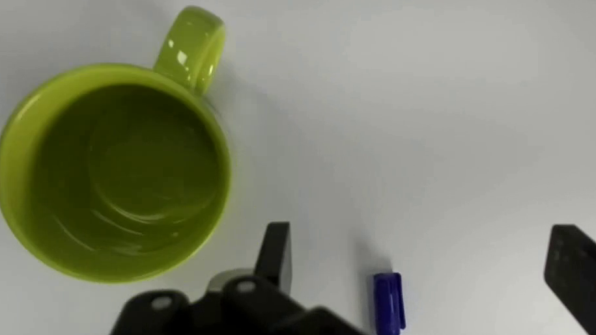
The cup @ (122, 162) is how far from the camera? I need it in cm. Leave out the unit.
27.1

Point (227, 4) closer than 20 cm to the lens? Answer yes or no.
No

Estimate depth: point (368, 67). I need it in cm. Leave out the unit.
28.8

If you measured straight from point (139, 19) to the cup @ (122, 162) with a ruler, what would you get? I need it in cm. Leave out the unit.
8.0

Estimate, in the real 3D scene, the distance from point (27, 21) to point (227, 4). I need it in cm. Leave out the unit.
10.6

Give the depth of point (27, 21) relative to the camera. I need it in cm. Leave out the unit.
27.0

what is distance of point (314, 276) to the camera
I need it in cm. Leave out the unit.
29.5

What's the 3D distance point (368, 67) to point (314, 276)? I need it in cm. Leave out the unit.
13.2

